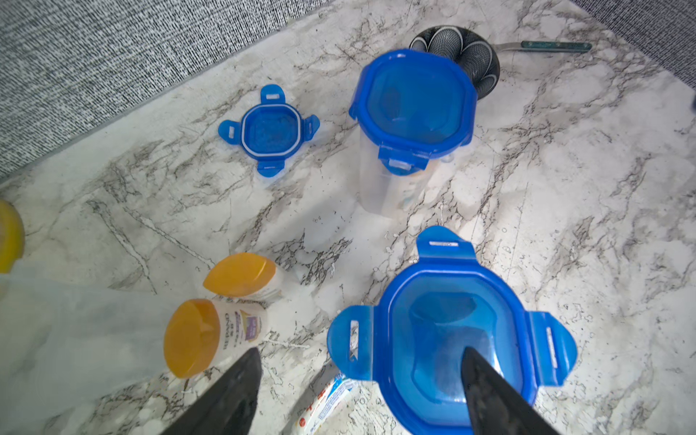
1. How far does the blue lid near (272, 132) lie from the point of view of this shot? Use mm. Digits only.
313
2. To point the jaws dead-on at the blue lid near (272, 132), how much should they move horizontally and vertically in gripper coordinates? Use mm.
107 to the left; 43 up
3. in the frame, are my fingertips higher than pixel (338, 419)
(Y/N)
Y.
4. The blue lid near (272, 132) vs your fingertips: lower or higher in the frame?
Higher.
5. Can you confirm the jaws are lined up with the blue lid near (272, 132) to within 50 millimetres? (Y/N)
N.
